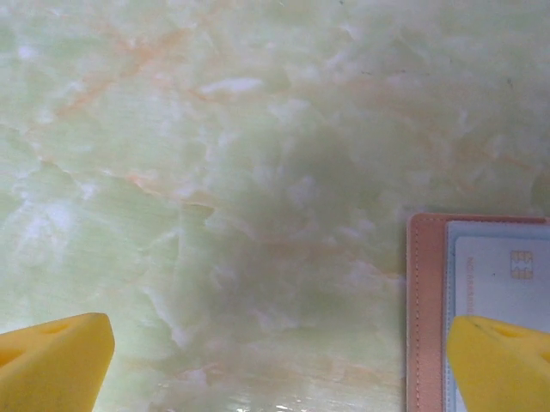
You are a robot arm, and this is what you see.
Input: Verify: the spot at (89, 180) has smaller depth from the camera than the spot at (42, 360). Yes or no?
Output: no
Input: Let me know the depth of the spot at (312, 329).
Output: 5.9 inches
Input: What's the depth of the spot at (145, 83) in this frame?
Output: 6.6 inches
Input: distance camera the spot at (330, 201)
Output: 6.1 inches
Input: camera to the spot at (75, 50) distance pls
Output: 6.7 inches
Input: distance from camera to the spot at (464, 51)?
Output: 6.4 inches
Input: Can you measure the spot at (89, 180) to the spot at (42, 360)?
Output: 4.4 inches
